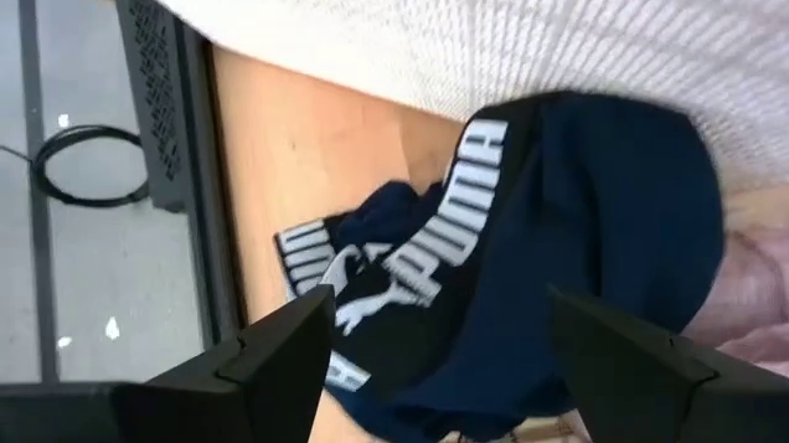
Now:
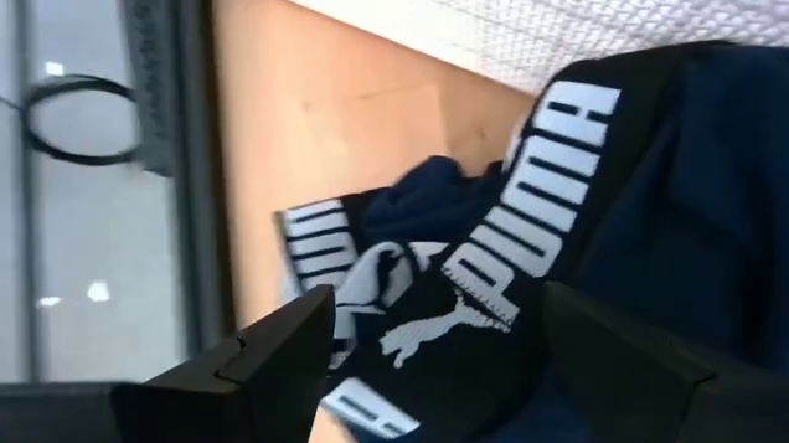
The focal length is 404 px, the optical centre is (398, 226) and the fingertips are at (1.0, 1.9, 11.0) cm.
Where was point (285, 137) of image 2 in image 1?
[278, 172]
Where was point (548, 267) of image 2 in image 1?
[466, 257]
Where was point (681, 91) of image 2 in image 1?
[541, 124]
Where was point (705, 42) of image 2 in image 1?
[557, 92]
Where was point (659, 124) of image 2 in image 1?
[529, 148]
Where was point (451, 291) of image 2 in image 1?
[387, 278]
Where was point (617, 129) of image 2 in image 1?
[507, 151]
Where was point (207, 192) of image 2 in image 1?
[219, 225]
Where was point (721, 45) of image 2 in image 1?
[565, 93]
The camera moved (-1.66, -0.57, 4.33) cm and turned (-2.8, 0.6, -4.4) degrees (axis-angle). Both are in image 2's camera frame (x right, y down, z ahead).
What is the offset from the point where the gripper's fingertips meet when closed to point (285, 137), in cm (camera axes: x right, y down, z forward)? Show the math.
Match in image 1: (278, 172)
Lens distortion: small
Without the rotation = (278, 172) rotated by (2.8, -0.6, 4.4) degrees = (278, 142)
Disparity in x = 278 - 285 = -7 px, too small to triangulate
Estimated depth ≈ 20.1 cm
Right of the camera = (x - centre x) · depth / focal length = (285 - 398) · 20.1 / 404 = -5.6 cm
Down from the camera = (y - centre y) · depth / focal length = (137 - 226) · 20.1 / 404 = -4.4 cm
From the fingertips = (right, down, depth) - fingertips = (-5.6, -4.4, 20.1) - (1.0, 1.9, 11.0) = (-6.6, -6.3, 9.1) cm
Would closing now pinch that exact spot? no
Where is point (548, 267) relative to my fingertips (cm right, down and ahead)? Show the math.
Match in image 1: (466, 257)
Lens distortion: small
Without the rotation = (466, 257) rotated by (2.8, -0.6, 4.4) degrees = (460, 242)
Disparity in x = 460 - 548 = -88 px
Pixels from centre = 460 - 398 = 62 px
Depth = (focal length · move right - pixels from centre · move ahead) / disparity = (404 · (-1.66) - 62 · 4.33) / (-88) = (-670.64 - 268.46) / (-88) = -939.1 / (-88) = 10.7 cm
Right of the camera = (x - centre x) · depth / focal length = (548 - 398) · 10.7 / 404 = 4.0 cm
Down from the camera = (y - centre y) · depth / focal length = (267 - 226) · 10.7 / 404 = 1.1 cm
From the fingertips = (right, down, depth) - fingertips = (4.0, 1.1, 10.7) - (1.0, 1.9, 11.0) = (3.0, -0.8, -0.3) cm
Would closing now pinch that exact spot? maybe
